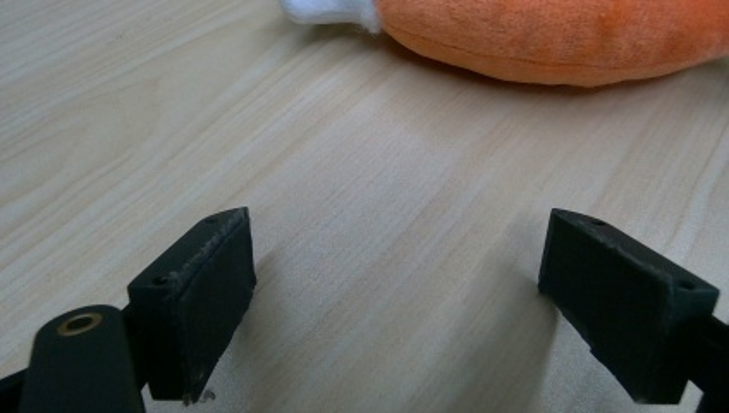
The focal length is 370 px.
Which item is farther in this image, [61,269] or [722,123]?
[722,123]

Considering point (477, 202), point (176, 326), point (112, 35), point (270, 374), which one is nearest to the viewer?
point (176, 326)

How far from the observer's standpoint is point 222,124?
0.13 metres

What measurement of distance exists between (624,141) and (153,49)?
7.24 inches

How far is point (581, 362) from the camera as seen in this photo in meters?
0.10

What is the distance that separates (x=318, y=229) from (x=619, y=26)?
0.345ft

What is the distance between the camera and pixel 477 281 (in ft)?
0.35

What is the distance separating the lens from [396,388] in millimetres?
94

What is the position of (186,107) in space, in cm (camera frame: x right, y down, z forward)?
(-6.5, -3.6, 13.7)

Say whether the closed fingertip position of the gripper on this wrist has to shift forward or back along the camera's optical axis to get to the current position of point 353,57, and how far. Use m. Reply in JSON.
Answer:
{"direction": "forward", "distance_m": 0.036}

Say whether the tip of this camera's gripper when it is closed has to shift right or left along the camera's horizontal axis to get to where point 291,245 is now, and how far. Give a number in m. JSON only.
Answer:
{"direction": "left", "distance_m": 0.032}

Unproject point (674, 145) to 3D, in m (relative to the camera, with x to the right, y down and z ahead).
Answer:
(0.109, -0.021, 0.129)

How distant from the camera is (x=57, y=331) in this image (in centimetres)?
5.5

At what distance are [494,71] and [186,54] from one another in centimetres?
12.0

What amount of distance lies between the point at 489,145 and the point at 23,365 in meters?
0.14

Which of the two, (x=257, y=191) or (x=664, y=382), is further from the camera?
(x=257, y=191)

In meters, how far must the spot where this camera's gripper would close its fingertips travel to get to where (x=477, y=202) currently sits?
0.03

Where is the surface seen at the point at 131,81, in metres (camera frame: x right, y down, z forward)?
(-0.090, -0.048, 0.143)

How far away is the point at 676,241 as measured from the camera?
0.11m

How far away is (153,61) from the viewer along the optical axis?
14.8 centimetres

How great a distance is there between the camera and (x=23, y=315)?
0.10 meters

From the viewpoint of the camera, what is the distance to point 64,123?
0.438 ft

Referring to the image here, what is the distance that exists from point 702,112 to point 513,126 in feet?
0.23

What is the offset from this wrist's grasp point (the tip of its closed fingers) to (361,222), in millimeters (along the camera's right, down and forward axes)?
(-11, -1, 3)

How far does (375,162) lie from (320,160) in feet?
0.06

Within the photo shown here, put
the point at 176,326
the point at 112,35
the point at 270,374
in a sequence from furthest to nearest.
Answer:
the point at 112,35 → the point at 270,374 → the point at 176,326

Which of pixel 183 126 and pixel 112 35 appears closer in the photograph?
pixel 183 126
